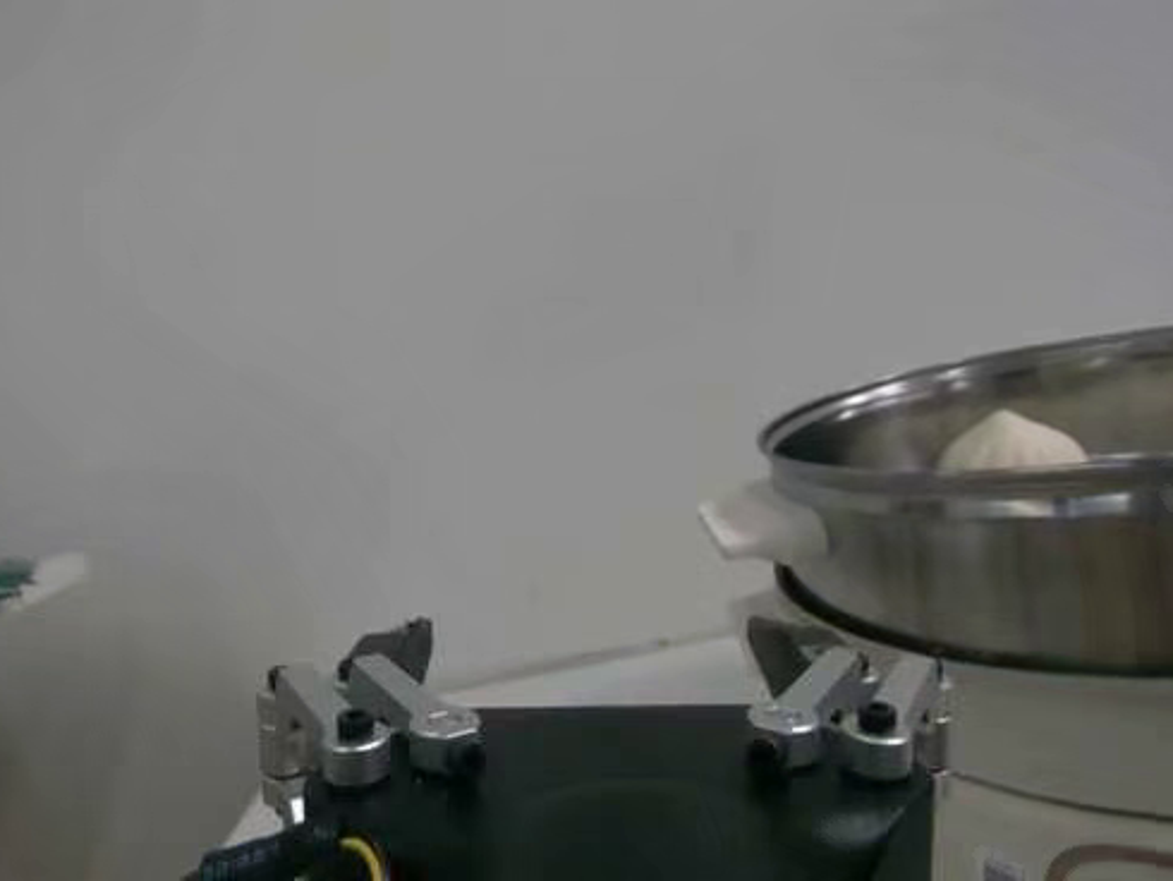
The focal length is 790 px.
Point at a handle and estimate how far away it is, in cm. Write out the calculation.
Pixel: (764, 527)
Endpoints: (702, 523), (822, 523)
Size in the image = 822 − 702 = 120 px
Physical size ≈ 5.7 cm
Depth = focal length × physical size ÷ size in the image = 790 × 5.7 ÷ 120 = 37.5 cm
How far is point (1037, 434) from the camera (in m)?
0.421
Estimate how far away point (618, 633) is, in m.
0.717
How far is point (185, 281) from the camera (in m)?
0.676
